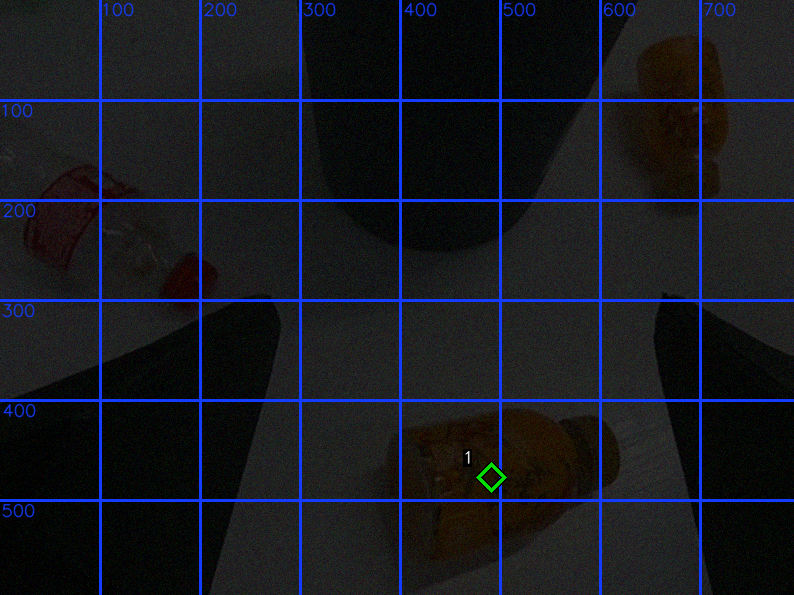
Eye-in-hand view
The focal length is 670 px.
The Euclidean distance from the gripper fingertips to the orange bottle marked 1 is one hundred eighty-nine millimetres.
